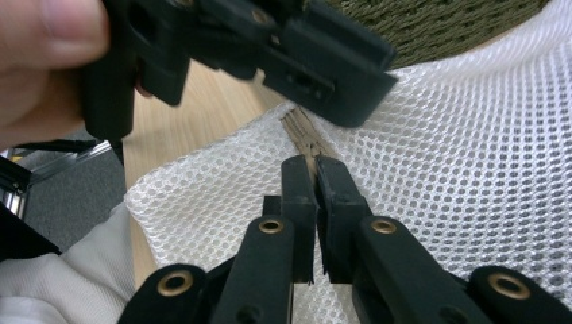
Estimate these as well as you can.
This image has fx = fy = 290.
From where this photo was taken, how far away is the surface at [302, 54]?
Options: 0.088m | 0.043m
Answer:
0.088m
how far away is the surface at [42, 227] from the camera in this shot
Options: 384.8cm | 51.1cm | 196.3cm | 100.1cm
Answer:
100.1cm
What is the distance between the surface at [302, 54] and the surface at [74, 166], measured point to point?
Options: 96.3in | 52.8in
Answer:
52.8in
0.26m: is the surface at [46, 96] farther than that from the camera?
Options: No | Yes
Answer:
No
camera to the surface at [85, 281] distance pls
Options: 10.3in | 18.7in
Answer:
10.3in
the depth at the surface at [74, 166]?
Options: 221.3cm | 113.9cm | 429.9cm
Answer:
113.9cm
